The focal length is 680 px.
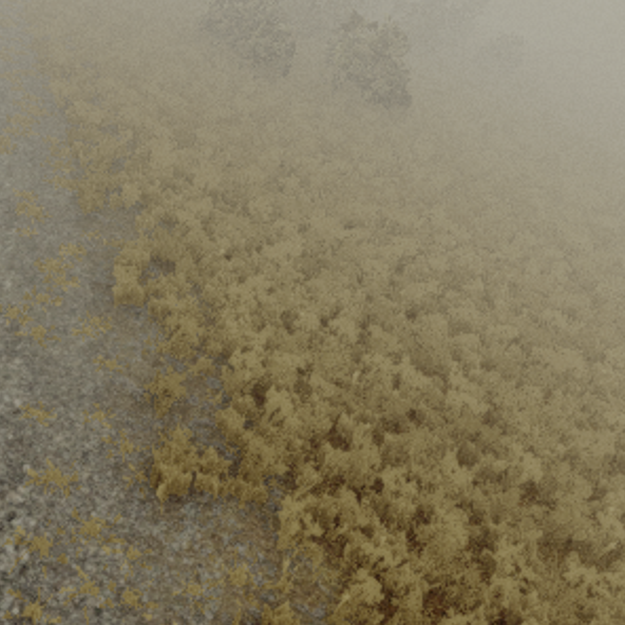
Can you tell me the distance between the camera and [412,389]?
1092cm

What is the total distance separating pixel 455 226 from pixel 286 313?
6544mm

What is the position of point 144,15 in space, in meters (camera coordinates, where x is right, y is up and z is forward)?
(-7.89, 13.89, 30.10)

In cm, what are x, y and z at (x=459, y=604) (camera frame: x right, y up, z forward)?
(159, -327, 811)

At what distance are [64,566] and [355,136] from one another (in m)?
18.1

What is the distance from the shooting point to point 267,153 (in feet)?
59.2

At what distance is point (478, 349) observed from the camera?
12.8 m

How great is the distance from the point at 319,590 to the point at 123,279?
18.4 ft

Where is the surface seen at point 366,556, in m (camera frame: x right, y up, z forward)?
(0.56, -2.77, 8.05)

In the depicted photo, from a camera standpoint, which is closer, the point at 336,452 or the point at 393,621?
the point at 393,621

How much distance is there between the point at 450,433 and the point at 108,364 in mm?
5025

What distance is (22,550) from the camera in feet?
21.6

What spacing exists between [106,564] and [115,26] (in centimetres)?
2381

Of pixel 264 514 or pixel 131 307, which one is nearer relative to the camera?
pixel 264 514

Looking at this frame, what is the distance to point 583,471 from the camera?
10.5 m

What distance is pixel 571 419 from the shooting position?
1117 cm

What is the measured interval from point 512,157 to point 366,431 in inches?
727

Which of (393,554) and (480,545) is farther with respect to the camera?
(480,545)

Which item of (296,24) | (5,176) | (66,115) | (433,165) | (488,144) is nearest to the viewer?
(5,176)

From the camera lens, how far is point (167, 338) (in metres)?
10.2

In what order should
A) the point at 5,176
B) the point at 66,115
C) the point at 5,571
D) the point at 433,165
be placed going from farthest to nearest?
1. the point at 433,165
2. the point at 66,115
3. the point at 5,176
4. the point at 5,571
